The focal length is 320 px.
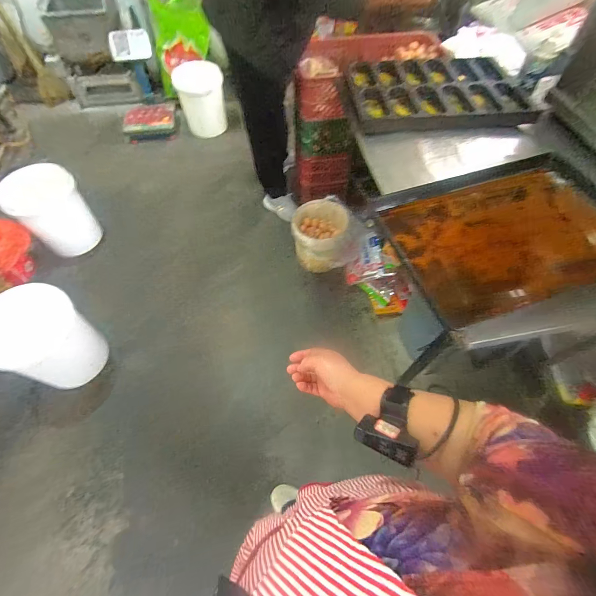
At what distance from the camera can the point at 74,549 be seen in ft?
3.516

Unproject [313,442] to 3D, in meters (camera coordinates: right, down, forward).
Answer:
(0.059, 0.555, 1.237)

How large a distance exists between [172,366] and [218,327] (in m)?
0.254

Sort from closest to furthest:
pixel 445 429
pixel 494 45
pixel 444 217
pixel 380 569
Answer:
pixel 380 569
pixel 445 429
pixel 444 217
pixel 494 45

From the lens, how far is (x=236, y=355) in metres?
1.396

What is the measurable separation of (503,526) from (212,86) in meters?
2.531

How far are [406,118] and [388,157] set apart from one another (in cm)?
14.3

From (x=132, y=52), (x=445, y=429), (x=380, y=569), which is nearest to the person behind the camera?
(x=380, y=569)

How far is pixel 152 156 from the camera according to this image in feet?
7.343

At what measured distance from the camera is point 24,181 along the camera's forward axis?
1.470 m

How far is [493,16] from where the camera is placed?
1.995 metres

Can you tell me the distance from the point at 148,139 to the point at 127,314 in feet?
4.953

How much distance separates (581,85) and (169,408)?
187.1 cm

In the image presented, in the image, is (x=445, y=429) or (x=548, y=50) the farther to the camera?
(x=548, y=50)

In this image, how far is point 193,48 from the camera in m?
2.099

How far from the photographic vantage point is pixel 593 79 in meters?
1.022

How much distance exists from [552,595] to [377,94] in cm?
128.3

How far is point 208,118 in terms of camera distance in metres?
2.207

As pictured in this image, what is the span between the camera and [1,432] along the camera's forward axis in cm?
126.2

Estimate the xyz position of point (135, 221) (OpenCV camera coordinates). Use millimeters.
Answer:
(-934, -440, 1851)

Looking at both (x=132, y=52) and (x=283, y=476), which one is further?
(x=132, y=52)

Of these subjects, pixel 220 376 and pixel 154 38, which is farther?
pixel 154 38

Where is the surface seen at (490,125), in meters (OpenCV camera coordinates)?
(0.639, -0.573, 1.071)
